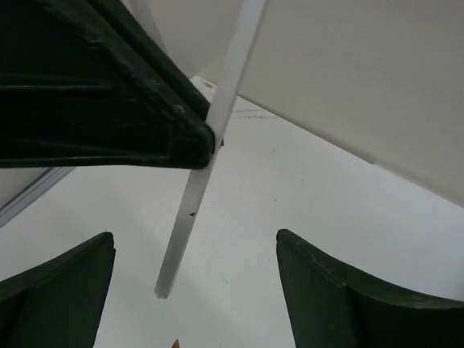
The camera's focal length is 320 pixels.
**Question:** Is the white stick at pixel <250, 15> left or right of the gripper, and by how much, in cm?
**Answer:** Right 1.7 cm.

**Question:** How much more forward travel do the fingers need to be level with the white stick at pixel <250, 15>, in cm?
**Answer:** Approximately 1.1 cm.

